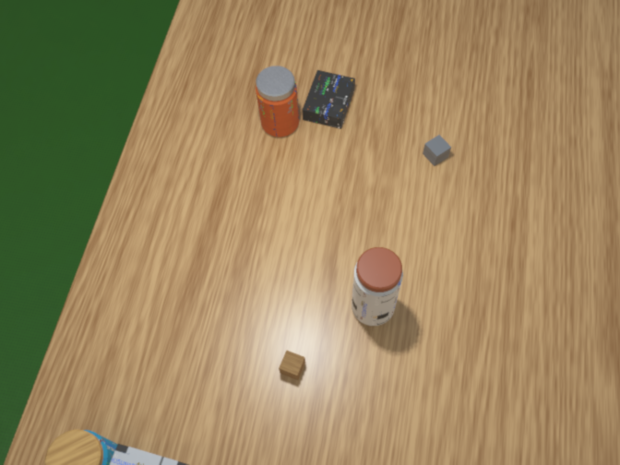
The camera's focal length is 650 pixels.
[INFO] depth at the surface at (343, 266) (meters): 0.97
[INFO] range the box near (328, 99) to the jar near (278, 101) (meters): 0.11
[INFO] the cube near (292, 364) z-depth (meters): 0.88
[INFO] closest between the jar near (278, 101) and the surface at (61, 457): surface at (61, 457)
